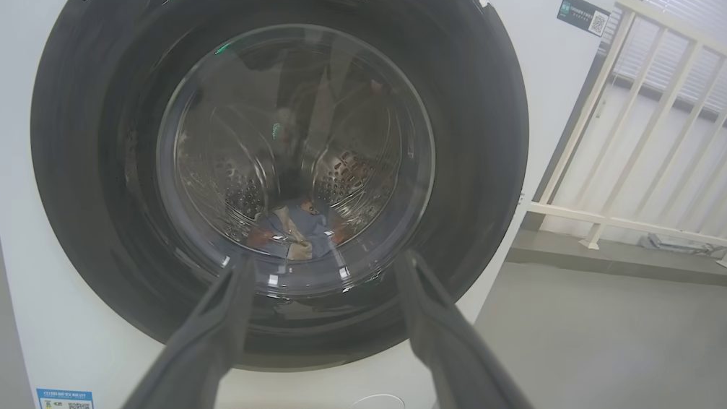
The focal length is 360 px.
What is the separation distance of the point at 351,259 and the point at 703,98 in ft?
5.139

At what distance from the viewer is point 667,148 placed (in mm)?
1378

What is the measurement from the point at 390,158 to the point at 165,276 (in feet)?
0.911

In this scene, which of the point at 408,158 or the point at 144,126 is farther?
the point at 408,158

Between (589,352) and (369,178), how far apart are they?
0.950 meters

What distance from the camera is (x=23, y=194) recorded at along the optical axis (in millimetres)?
305

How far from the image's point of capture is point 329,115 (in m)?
0.393

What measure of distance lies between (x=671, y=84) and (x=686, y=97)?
0.101m

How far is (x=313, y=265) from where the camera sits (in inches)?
17.80

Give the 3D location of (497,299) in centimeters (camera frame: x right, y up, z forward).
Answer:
(42.8, -30.5, 116.3)

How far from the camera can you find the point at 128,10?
249 millimetres

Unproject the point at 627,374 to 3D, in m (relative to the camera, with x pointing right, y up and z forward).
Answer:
(0.695, -0.448, 0.954)

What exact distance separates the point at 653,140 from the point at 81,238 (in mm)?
1730

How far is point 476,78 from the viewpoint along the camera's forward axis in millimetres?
337

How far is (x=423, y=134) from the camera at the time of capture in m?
0.382

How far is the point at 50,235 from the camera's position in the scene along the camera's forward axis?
0.327 metres

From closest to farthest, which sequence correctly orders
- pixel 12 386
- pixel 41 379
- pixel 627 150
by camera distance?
pixel 41 379, pixel 12 386, pixel 627 150

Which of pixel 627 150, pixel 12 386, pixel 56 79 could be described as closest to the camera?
pixel 56 79

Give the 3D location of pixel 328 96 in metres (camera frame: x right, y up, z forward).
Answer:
(-0.037, 0.117, 0.376)

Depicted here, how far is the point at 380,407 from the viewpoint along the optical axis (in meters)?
0.558

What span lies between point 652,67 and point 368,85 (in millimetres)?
1332

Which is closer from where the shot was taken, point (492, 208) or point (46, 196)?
point (46, 196)

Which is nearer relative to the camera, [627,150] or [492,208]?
[492,208]
